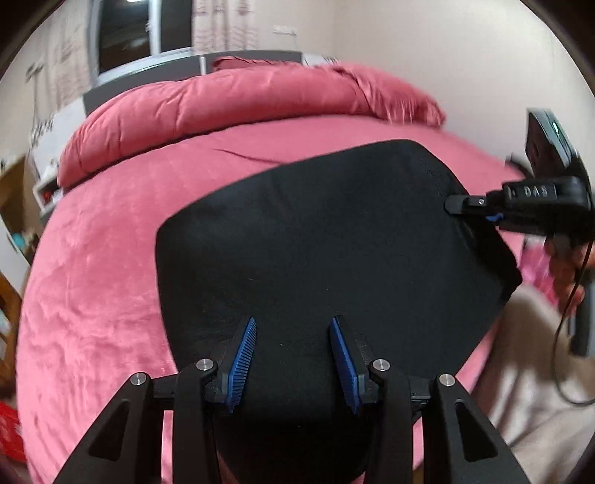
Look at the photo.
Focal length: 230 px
Guess how far the surface at [197, 274] is from the lens. Give it in cm. Round it. Digits only.
16
Estimate depth: the surface at [199, 274]. Give it in cm. Round it. Digits only.
16
How do the surface at [356, 169] and the surface at [445, 346] compare, which is closer to the camera?
surface at [445, 346]
the depth at the surface at [186, 302] (cm)? Round it. Digits only.
15
What is the depth value of the surface at [273, 355] (cm)? Round it. Digits only.
12
How far is the surface at [264, 200] from where the picture was taken (cm)? Round it. Digits only.
19
